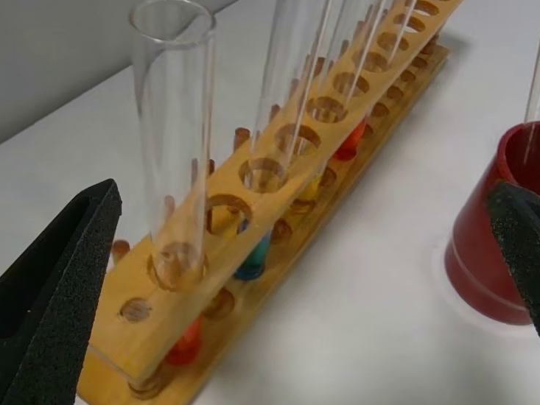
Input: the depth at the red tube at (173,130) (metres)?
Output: 0.115 metres
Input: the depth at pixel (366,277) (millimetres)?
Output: 286 millimetres
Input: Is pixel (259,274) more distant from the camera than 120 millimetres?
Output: Yep
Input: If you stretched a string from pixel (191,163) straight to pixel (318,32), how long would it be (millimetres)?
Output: 68 millimetres
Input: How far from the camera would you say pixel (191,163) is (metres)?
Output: 0.126 metres
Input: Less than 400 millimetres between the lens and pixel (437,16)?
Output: Yep
